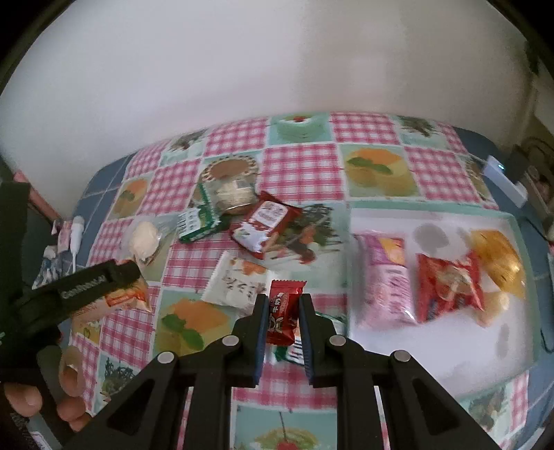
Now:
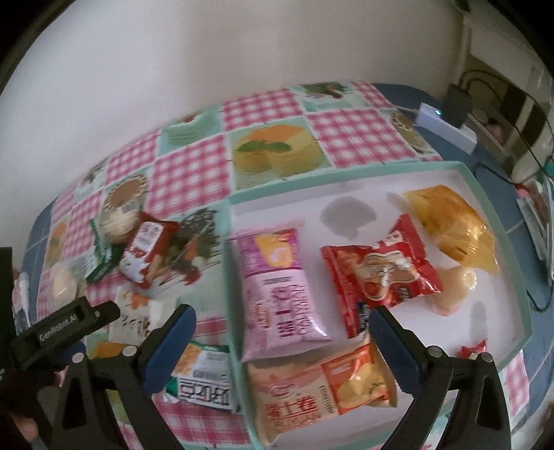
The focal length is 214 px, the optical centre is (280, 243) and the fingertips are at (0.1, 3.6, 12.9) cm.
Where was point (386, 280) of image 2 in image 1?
[455, 287]
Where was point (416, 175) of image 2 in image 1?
[479, 218]
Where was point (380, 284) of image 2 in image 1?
[450, 288]
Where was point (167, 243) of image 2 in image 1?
[286, 224]
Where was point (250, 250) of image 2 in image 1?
[376, 246]
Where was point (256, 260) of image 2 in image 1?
[381, 254]
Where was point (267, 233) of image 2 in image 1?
[384, 236]
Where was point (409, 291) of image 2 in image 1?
[464, 301]
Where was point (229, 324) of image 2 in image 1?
[349, 299]
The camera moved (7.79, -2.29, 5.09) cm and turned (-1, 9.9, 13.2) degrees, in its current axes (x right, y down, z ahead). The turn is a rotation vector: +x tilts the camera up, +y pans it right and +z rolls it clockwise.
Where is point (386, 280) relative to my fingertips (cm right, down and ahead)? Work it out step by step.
Match in image 1: (455, 287)
Lens distortion: too large to triangulate
Estimated depth ≈ 13.2 cm
Right of the camera ≈ 7.3 cm
Down from the camera ≈ 2.5 cm
Offset = (right, down, depth) - fingertips = (7.3, 2.5, 13.2) - (0.1, 3.6, 12.9) = (7.2, -1.1, 0.3) cm
Would closing now pinch that exact spot? no
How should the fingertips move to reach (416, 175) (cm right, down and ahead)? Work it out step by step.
Match in image 1: (479, 218)
Lens distortion: too large to triangulate
Estimated depth ≈ 20.2 cm
Right of the camera ≈ 15.6 cm
Down from the camera ≈ -7.9 cm
Offset = (right, down, depth) - fingertips = (15.6, -7.9, 20.2) - (0.1, 3.6, 12.9) = (15.5, -11.5, 7.3) cm
Would closing now pinch that exact spot? no
